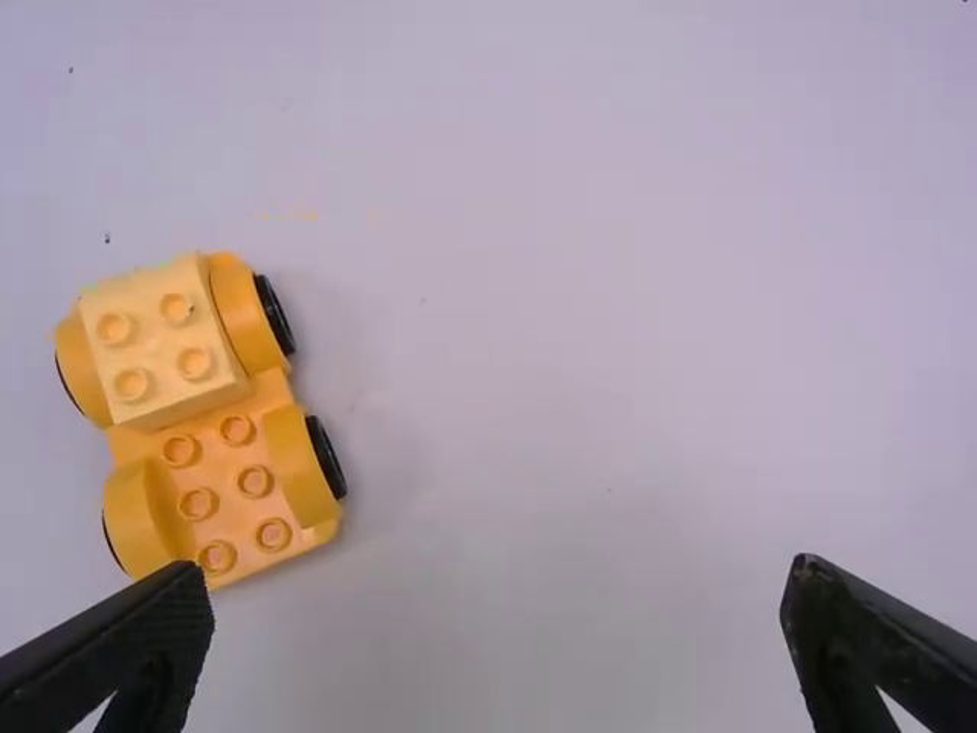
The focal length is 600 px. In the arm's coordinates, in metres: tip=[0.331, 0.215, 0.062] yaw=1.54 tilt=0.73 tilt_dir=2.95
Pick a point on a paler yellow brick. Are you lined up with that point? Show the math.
Paler yellow brick: pixel (157, 350)
Spot straight below the gripper: (451, 565)
Error right in the picture: about -0.080 m
Error up in the picture: about 0.056 m
Picture right, in the arm's axes = (cos(yaw), sin(yaw)) = (cos(1.54), sin(1.54)) = (0.031, 1.000)
Picture up, in the arm's axes = (-sin(yaw), cos(yaw)) = (-1.000, 0.031)
Move = error right * picture right + error up * picture up = -0.080 * (0.031, 1.000) + 0.056 * (-1.000, 0.031) = (-0.058, -0.078) m
Goal = tip + move = (0.331, 0.215) + (-0.058, -0.078) = (0.273, 0.137) m
Distance to move = sqrt((-0.058)^2 + (-0.078)^2) = 0.097 m
Lined up (within 0.02 m)? 0.097 >= 0.02, so no
